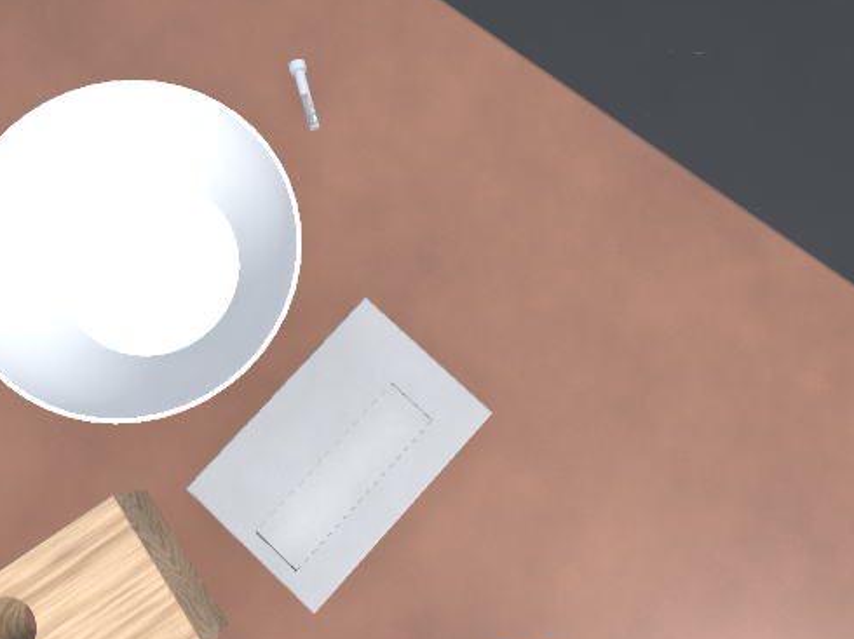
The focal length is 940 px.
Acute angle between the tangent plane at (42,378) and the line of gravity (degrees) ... 32
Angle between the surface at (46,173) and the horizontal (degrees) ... 54
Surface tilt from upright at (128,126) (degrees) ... 35
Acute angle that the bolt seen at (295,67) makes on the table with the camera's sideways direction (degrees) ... 74
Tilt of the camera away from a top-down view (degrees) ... 9
